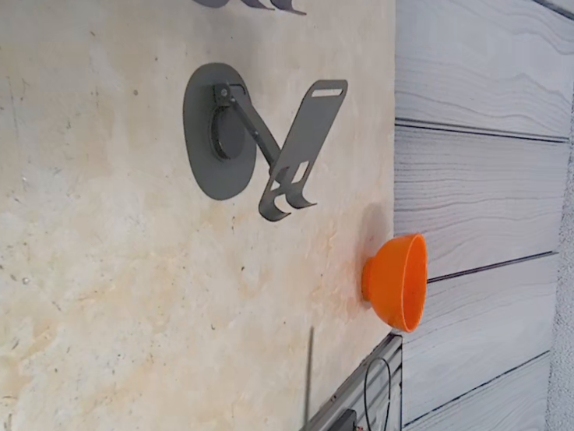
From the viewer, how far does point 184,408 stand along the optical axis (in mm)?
329

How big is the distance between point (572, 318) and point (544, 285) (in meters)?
0.054

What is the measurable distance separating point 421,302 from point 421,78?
0.889 feet

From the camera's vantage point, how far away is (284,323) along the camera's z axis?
1.477ft

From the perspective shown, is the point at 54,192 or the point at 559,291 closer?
the point at 54,192

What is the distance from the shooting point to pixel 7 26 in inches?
8.84

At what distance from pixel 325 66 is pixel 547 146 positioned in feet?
1.117

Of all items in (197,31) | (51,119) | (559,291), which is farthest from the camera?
(559,291)

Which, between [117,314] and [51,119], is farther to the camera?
[117,314]

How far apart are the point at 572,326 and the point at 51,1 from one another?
2.289 feet

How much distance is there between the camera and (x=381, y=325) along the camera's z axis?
2.303 ft

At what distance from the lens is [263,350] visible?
418mm

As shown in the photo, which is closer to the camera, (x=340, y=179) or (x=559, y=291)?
(x=340, y=179)

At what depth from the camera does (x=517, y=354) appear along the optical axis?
718mm

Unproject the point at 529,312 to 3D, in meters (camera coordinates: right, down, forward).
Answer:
(0.330, 0.128, 0.706)

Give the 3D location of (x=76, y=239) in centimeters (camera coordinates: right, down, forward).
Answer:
(-10.3, 1.3, 25.5)

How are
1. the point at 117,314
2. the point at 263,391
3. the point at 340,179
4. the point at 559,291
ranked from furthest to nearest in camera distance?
the point at 559,291 > the point at 340,179 > the point at 263,391 > the point at 117,314

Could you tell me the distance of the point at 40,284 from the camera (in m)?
0.236

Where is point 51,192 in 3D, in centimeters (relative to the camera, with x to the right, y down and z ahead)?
(-10.8, -0.8, 24.2)

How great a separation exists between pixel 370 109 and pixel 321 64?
0.139 metres

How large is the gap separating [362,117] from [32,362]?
445mm

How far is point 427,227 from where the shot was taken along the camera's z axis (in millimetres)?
736

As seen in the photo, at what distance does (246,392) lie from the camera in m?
0.399
